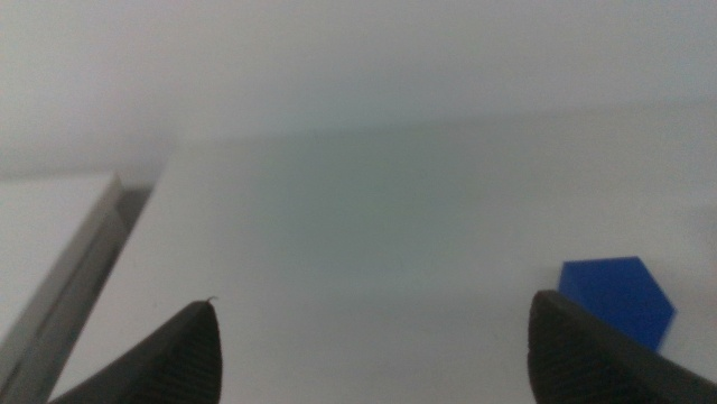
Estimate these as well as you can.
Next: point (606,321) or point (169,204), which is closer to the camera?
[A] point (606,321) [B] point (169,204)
[A]
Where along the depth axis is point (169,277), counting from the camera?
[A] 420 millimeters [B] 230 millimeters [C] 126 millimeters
[A]
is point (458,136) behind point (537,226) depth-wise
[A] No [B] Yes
[B]
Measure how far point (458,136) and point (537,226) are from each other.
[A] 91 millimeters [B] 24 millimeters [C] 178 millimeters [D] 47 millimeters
[C]
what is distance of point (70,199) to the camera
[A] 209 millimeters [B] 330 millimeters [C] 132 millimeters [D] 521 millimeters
[D]
